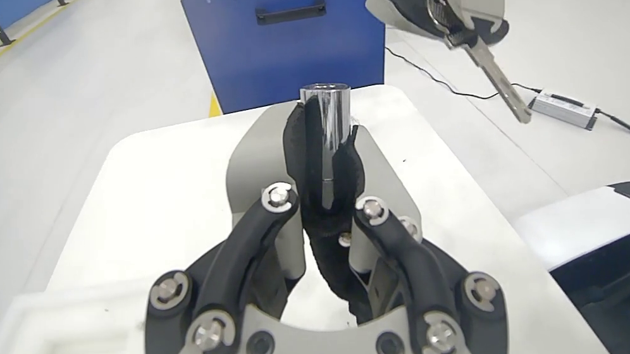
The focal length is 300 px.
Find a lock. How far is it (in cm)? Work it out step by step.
Pixel: (324, 124)
Opposite edges: (325, 84), (330, 205)
Span in the image = sqrt((330 - 325)**2 + (205 - 84)**2) = 121 px
True span ~ 4.5 cm
Distance from the camera = focal length * true span / span in the image = 300 * 4.5 / 121 = 11.2 cm
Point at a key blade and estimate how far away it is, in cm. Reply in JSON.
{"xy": [499, 79], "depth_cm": 11.3}
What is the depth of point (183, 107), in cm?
179.7
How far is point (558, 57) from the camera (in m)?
1.895
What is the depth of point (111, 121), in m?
1.744
